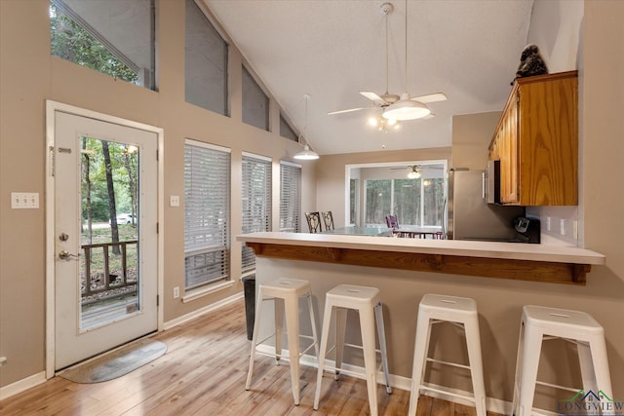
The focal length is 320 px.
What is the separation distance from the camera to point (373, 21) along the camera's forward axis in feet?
12.4

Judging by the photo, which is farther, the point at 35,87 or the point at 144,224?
the point at 144,224

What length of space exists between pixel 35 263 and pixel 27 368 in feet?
2.48

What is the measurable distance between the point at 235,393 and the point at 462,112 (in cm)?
488

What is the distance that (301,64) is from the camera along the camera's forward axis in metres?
4.66

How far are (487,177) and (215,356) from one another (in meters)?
3.09

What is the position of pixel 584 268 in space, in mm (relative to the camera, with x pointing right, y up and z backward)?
(1493, -331, -1750)

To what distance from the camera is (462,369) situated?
7.08 ft

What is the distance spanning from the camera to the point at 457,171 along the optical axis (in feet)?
12.8

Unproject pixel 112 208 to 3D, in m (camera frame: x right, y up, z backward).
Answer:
(-1.80, -0.01, -2.88)

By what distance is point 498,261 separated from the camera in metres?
2.01

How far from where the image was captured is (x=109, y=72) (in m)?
2.90

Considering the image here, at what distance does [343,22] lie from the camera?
3.86 metres

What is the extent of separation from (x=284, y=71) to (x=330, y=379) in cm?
423

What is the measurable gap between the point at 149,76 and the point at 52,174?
144cm

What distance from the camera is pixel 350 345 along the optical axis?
7.44 ft

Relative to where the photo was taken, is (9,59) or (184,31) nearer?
(9,59)

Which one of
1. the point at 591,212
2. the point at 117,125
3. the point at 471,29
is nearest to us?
the point at 591,212

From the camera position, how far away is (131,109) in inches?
119

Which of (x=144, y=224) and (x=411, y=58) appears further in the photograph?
(x=411, y=58)

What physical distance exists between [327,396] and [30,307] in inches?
88.5

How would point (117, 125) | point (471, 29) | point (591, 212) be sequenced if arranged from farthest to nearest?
point (471, 29)
point (117, 125)
point (591, 212)

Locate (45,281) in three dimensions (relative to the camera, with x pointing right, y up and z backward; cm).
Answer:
(-202, -55, -242)
